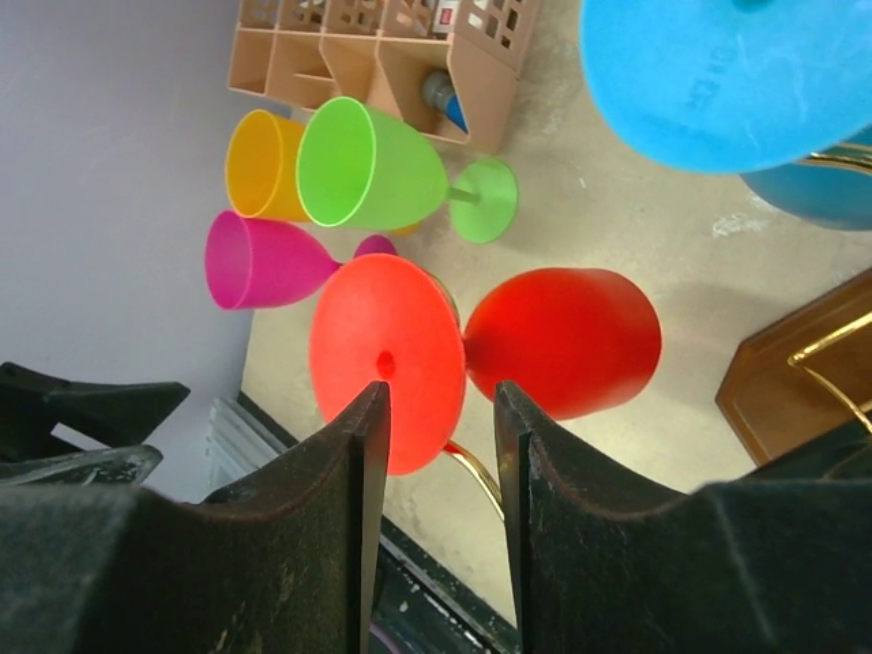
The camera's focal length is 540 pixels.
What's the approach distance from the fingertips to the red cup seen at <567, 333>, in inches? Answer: 2.2 in
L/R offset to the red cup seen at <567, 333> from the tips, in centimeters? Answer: right by 5.1 cm
